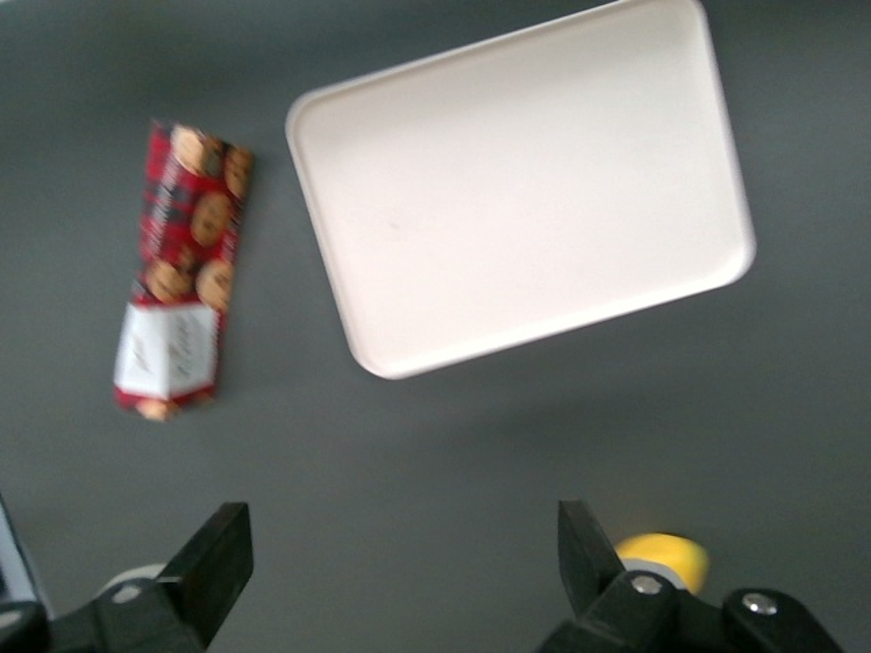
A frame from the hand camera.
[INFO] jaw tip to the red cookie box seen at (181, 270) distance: 35.7 cm
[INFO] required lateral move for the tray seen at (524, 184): Right
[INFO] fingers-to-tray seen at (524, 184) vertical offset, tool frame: Up: 13.3 cm
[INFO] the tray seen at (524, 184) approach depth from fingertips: 34.2 cm
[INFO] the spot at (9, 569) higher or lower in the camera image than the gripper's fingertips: Lower
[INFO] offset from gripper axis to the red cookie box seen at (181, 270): Left: 20.1 cm / up: 5.9 cm
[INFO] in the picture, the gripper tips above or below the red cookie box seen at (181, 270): Below
